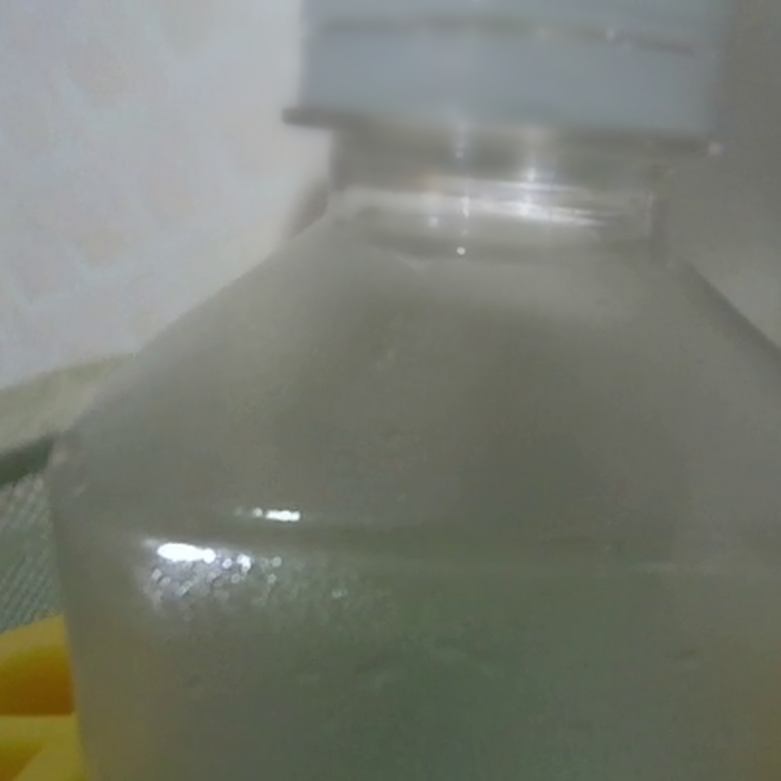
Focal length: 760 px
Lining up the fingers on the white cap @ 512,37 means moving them 0.2 inches to the right and 2.6 inches up.
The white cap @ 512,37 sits 2.8 inches from the camera.
